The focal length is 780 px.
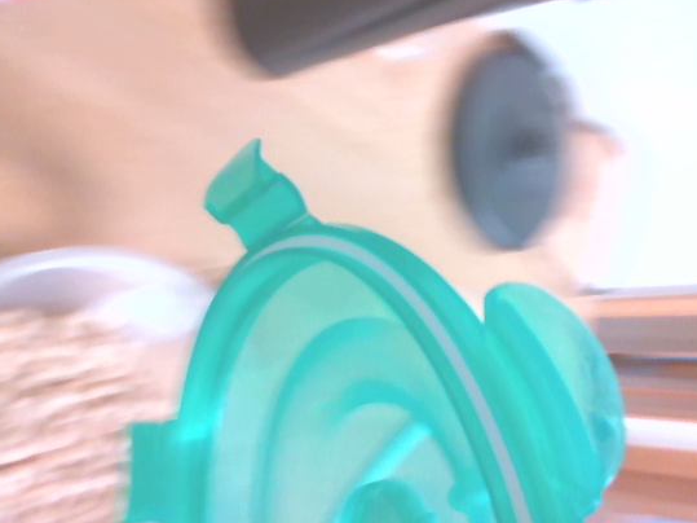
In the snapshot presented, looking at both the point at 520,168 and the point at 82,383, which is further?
the point at 520,168

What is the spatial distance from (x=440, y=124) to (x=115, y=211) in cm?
28.0

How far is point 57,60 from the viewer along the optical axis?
39.5 cm

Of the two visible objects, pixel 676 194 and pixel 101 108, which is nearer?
pixel 101 108

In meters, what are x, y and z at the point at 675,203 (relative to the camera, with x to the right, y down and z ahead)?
(0.310, -0.055, 0.752)

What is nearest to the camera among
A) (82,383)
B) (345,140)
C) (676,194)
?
(82,383)

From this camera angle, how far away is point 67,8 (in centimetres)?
40.0

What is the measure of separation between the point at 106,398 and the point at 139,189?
0.111 m

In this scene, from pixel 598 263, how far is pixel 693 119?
155mm

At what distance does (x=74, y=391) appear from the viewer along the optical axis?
1.242 ft

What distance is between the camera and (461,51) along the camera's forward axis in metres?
0.616

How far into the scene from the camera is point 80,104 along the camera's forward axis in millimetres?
403

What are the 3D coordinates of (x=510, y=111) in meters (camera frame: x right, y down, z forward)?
(0.133, -0.123, 0.648)

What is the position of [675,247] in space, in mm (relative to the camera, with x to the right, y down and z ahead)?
(325, -13, 787)

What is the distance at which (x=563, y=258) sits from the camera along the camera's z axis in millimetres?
709

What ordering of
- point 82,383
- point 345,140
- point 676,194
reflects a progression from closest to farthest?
1. point 82,383
2. point 345,140
3. point 676,194

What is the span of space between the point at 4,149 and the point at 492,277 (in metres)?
0.387

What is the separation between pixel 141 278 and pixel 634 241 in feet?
1.851

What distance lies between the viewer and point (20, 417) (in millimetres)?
357

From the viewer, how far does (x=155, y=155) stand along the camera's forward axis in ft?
1.412

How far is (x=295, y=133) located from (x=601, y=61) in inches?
13.65

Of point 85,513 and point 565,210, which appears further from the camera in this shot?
point 565,210

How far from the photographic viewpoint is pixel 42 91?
38.9 centimetres
